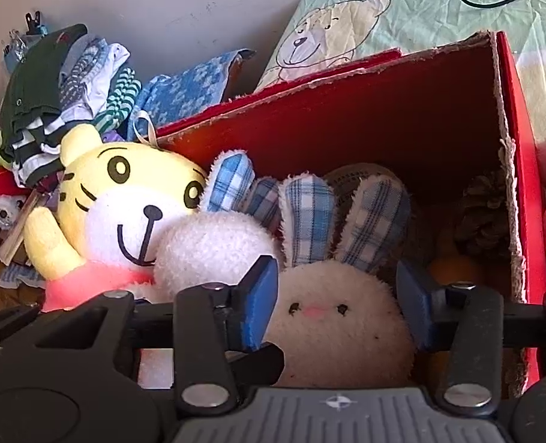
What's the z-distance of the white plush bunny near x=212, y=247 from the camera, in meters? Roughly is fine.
I'd estimate 0.23 m.

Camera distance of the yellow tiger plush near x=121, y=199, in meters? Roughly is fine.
0.26 m from the camera.

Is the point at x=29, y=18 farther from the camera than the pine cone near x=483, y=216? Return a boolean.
true

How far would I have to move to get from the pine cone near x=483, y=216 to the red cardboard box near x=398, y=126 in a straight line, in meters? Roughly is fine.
Somewhere around 0.07 m.

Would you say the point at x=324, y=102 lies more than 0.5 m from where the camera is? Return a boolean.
false

